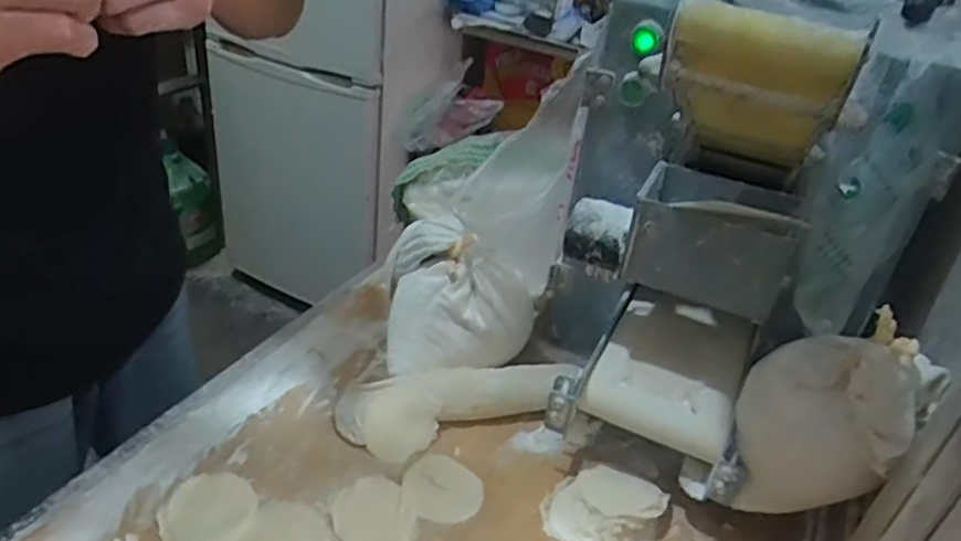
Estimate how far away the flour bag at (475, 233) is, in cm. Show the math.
Edges: (582, 55), (497, 367)
Physical size ≈ 34.1 cm
Size in pixels = √((582 − 497)² + (367 − 55)²) = 323 px
Focal length ≈ 690 px
Depth = focal length × physical size / size in pixels = 690 × 34.1 / 323 = 72.8 cm
